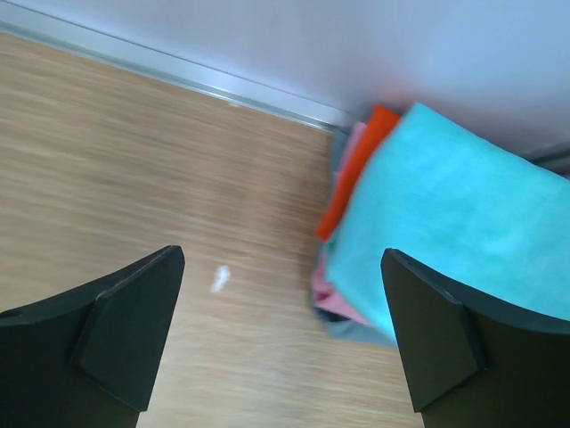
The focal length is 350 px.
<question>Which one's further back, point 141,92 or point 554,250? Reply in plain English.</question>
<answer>Point 141,92 sits farther back.</answer>
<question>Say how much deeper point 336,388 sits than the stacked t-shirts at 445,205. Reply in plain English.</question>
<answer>Depth difference is 74 mm.</answer>
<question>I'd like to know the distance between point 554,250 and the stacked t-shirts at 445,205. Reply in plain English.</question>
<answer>They're about 109 mm apart.</answer>
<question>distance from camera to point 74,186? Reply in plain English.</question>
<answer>It's roughly 348 mm from the lens.</answer>
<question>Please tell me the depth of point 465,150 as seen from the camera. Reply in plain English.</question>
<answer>319 mm from the camera.</answer>
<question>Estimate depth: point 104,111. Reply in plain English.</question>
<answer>Roughly 360 mm.</answer>
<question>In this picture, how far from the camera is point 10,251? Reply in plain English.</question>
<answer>331 mm from the camera.</answer>
